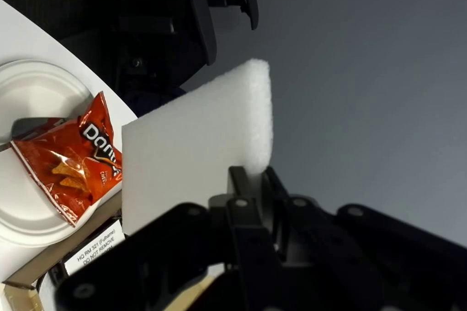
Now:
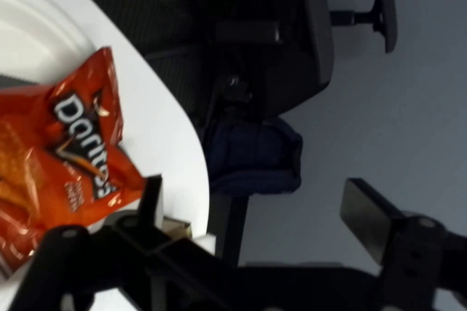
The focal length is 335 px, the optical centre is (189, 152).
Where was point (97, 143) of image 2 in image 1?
[110, 148]
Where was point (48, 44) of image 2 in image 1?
[63, 93]
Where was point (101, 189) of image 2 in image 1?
[115, 172]
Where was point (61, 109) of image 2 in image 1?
[87, 133]
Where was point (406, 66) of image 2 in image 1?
[266, 38]
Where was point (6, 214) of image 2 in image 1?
[69, 195]
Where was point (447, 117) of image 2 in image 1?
[294, 76]
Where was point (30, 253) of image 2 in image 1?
[83, 212]
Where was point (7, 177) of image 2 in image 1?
[71, 175]
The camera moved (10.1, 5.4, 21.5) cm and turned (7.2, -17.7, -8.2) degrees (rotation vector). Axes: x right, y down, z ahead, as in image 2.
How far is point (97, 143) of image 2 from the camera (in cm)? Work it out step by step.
In image 1: (110, 148)
Lens distortion: small
Without the rotation = (110, 148) rotated by (-7.2, 17.7, 8.2) degrees = (213, 186)
Parallax in x = 213 - 97 = 116 px
Pixels from centre = 213 - 189 = 24 px
Depth = (focal length * move right - pixels from centre * move ahead) / parallax = (335 * 10.1 - 24 * 21.5) / 116 = (3383.5 - 516) / 116 = 2867.5 / 116 = 24.7 cm
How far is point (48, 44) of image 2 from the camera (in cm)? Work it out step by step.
In image 1: (63, 93)
Lens distortion: small
Without the rotation = (63, 93) rotated by (-7.2, 17.7, 8.2) degrees = (179, 129)
Parallax in x = 179 - 48 = 131 px
Pixels from centre = 179 - 189 = -10 px
Depth = (focal length * move right - pixels from centre * move ahead) / parallax = (335 * 10.1 - (-10) * 21.5) / 131 = (3383.5 - (-215)) / 131 = 3598.5 / 131 = 27.5 cm
